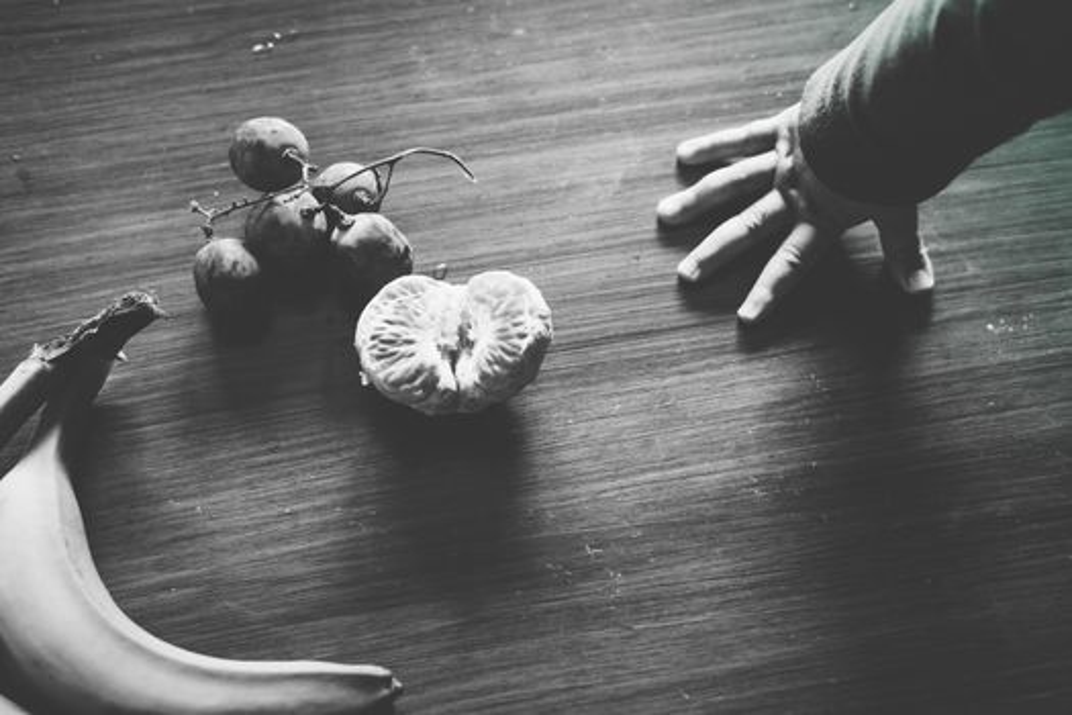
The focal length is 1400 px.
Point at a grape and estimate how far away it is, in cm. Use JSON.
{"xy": [288, 235], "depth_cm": 37.5}
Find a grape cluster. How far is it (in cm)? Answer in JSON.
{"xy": [299, 225], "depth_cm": 37.5}
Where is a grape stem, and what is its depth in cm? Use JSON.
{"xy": [333, 186], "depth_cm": 37.7}
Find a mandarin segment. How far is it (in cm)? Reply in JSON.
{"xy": [454, 340], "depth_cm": 36.8}
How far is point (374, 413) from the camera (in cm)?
38.6
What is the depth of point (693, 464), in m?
0.38
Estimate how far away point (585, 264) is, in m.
0.41
